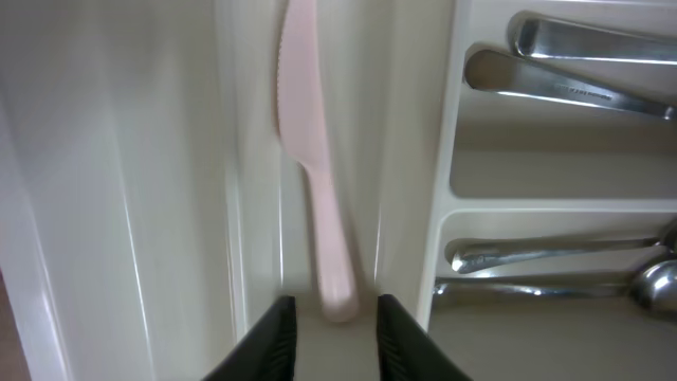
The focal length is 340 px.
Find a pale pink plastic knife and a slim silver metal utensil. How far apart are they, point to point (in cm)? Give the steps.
Pale pink plastic knife: pixel (299, 85), depth ≈ 16.6 cm
Slim silver metal utensil: pixel (548, 37), depth ≈ 16.7 cm
Gap in the image plane ≈ 12.4 cm
Depth gap = 16.7 - 16.6 = 0.1 cm
Total distance = √(gap in the image plane² + depth gap²) = √(12.4² + 0.1²) = 12.4 cm
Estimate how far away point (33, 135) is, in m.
0.163
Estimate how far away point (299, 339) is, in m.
0.191
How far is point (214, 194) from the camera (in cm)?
18.0
